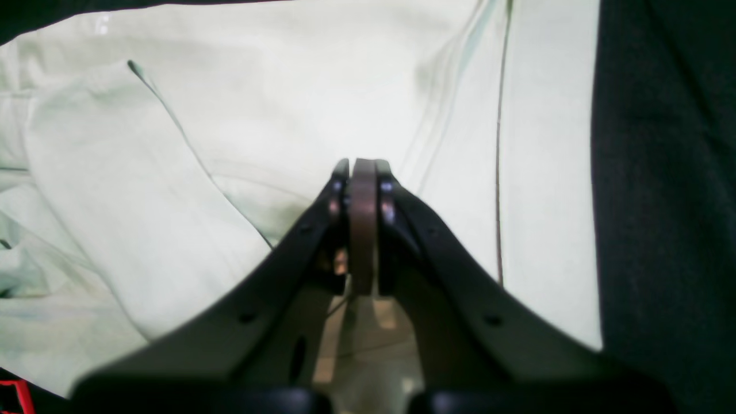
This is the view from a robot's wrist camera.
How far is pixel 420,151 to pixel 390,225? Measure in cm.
About 7.2 centimetres.
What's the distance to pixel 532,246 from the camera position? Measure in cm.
About 14.4 centimetres.
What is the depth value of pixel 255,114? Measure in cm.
About 16.6 centimetres.
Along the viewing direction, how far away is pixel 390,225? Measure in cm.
About 9.0 centimetres.
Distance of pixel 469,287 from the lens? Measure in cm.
About 6.6 centimetres.
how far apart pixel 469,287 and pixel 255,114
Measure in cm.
About 14.4 centimetres.
